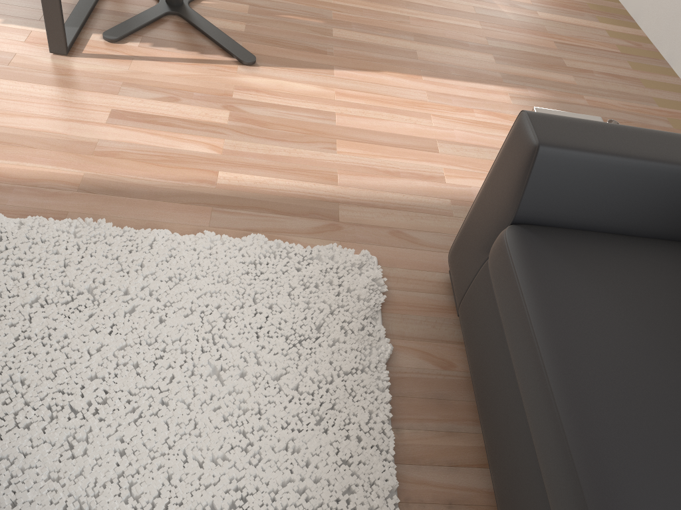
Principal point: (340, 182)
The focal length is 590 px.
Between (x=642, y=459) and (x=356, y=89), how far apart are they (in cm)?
180

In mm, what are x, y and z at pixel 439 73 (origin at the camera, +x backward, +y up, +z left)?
(-2754, 515, -465)

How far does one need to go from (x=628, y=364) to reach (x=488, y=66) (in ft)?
6.48

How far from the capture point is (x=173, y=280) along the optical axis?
1616 millimetres

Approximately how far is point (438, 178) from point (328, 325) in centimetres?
82

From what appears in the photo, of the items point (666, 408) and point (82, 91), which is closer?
point (666, 408)

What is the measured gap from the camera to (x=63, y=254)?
1607mm

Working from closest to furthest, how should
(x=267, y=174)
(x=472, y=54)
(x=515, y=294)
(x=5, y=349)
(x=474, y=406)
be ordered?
1. (x=515, y=294)
2. (x=5, y=349)
3. (x=474, y=406)
4. (x=267, y=174)
5. (x=472, y=54)

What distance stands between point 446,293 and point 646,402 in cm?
76

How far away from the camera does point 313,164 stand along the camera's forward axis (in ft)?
6.96

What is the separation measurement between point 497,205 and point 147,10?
6.15 ft

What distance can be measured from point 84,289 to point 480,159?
1512mm

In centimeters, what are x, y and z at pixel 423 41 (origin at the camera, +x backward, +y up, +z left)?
(-295, 71, -42)

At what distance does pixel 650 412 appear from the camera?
109 cm

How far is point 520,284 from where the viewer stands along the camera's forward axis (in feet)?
4.23

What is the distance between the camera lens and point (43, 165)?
6.12 ft

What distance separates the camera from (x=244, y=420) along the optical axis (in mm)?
1380

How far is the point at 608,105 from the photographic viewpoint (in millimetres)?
2845

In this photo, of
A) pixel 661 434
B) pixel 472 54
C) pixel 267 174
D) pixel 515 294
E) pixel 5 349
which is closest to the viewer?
pixel 661 434

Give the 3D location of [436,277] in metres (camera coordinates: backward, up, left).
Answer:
(-1.85, -0.30, -0.30)

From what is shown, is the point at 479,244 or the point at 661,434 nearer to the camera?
the point at 661,434

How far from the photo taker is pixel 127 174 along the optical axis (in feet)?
6.27
